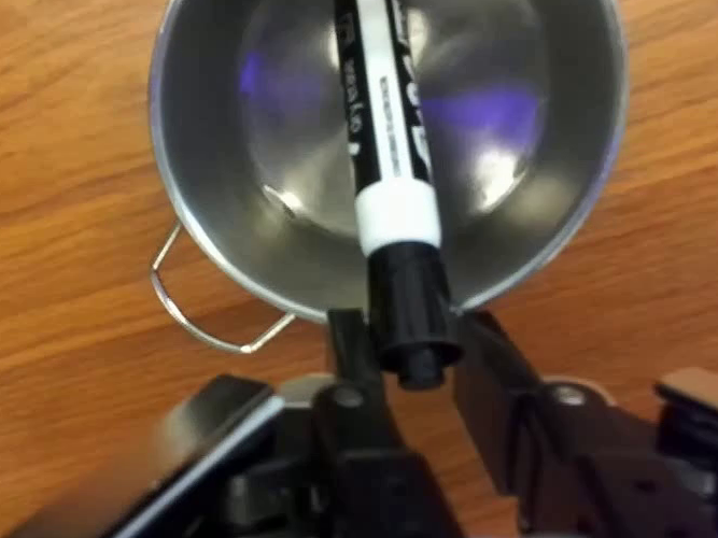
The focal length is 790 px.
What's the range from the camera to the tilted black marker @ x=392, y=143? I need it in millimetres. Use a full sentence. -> Measured from the camera, the tilted black marker @ x=392, y=143 is 167 millimetres away.
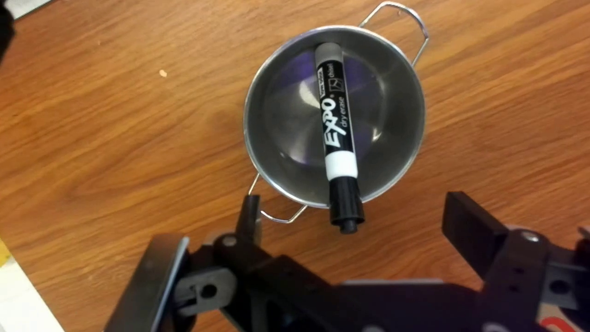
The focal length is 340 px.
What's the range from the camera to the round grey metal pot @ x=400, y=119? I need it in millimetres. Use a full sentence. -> Measured from the camera, the round grey metal pot @ x=400, y=119 is 205 millimetres away.
